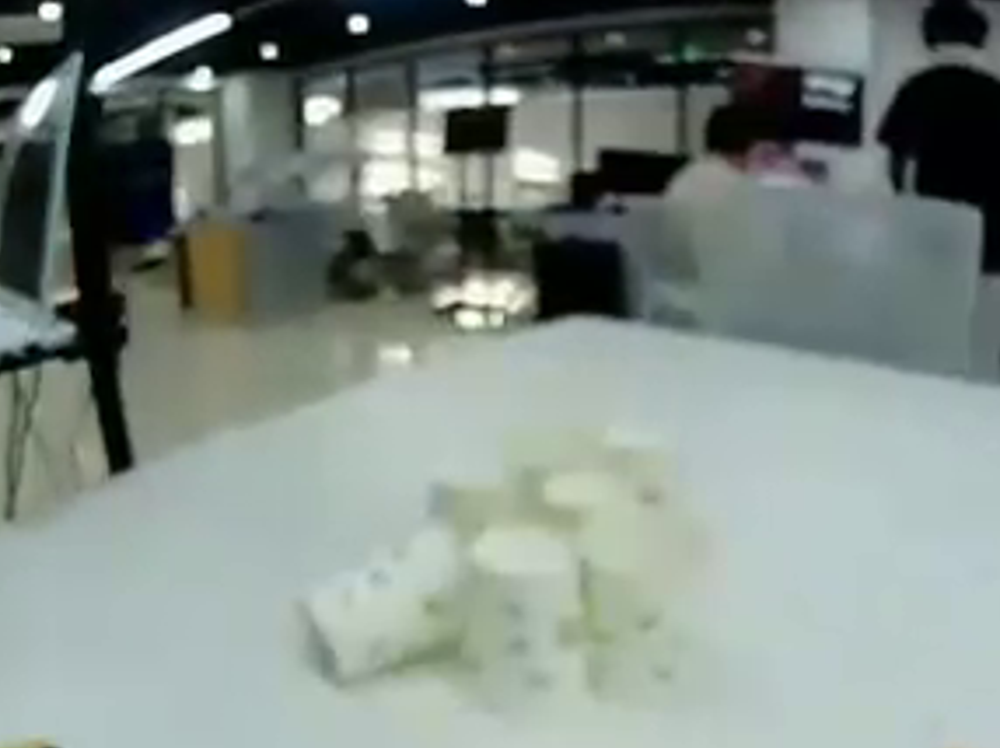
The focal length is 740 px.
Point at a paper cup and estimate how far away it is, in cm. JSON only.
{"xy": [382, 616], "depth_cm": 37.0}
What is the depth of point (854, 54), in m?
4.06
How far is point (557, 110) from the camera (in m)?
5.47
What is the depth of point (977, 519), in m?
0.52
